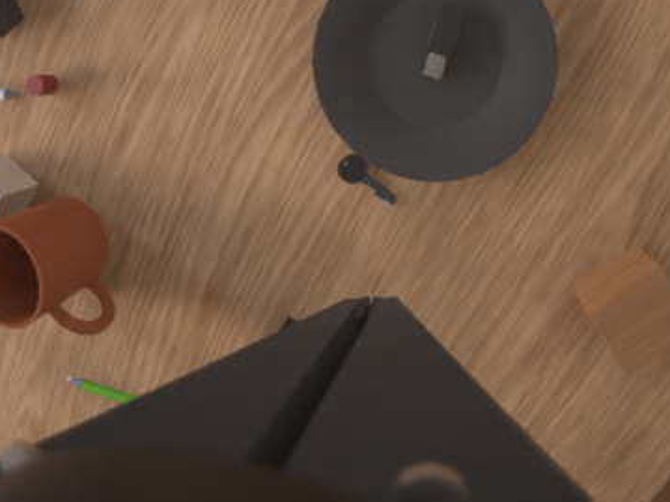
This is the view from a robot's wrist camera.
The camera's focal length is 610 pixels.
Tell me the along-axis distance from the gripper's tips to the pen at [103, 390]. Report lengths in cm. 26.1 cm
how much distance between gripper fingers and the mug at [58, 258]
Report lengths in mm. 310 mm
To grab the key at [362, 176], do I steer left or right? left
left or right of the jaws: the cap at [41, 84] left
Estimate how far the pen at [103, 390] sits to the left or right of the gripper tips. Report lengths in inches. 10.2 in to the left
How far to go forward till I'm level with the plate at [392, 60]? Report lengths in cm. 26.2 cm
